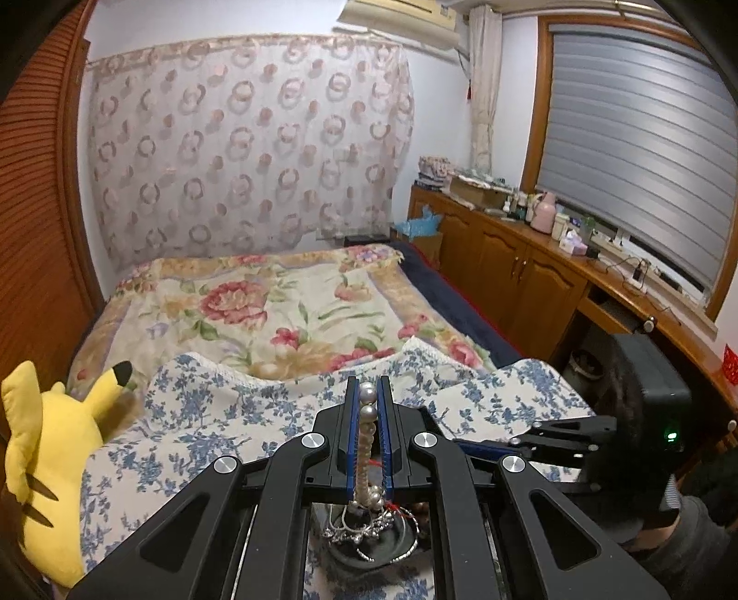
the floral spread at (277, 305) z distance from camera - 0.96 m.
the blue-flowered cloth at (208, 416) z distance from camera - 0.50 m.
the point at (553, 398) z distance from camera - 0.35 m.
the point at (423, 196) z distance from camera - 2.00 m.
